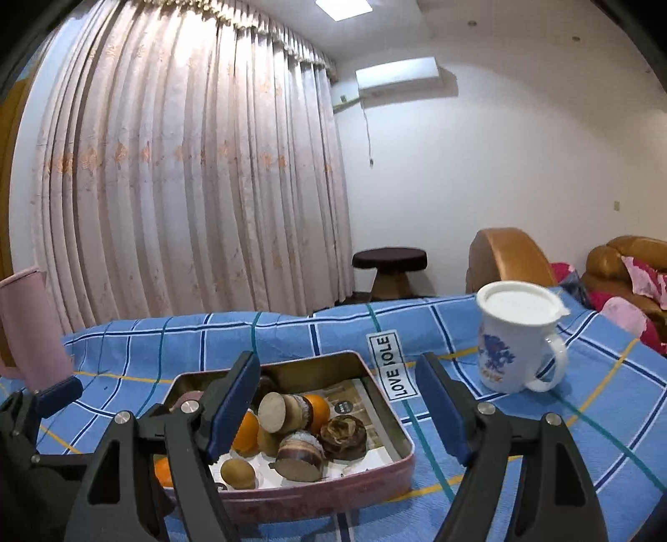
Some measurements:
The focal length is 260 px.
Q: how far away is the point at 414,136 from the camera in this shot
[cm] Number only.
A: 201.1
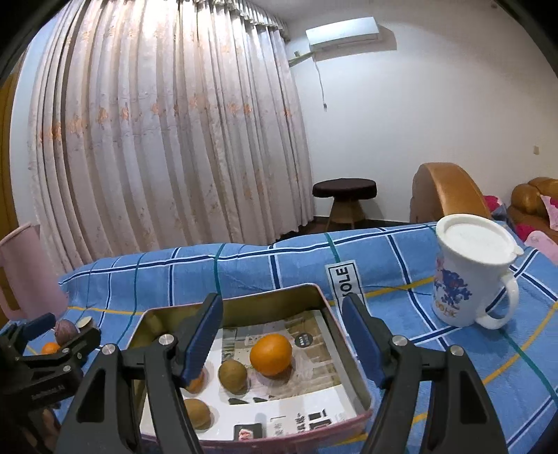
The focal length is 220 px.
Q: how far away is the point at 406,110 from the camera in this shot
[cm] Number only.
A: 160.9
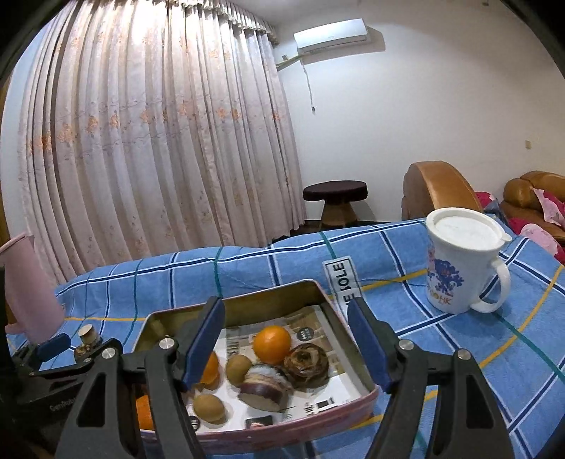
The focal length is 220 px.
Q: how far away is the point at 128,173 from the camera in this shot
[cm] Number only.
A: 90.7
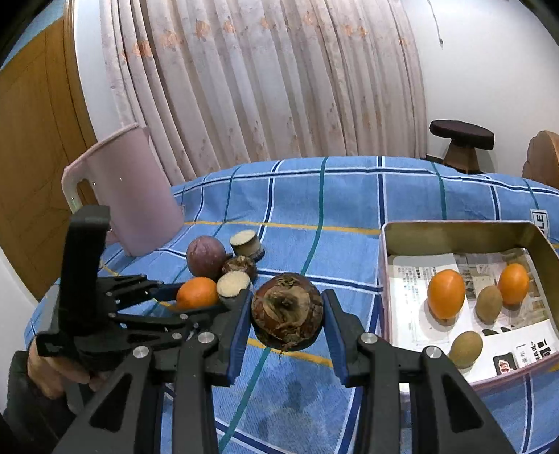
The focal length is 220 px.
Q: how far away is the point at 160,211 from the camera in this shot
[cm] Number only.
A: 34.4
